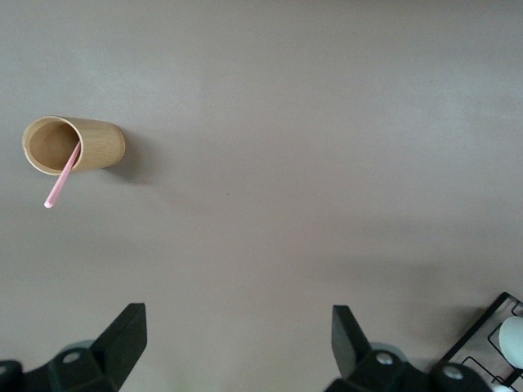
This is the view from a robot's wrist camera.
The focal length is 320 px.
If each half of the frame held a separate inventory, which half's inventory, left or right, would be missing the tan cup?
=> Right
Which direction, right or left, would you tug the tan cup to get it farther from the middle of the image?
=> Left
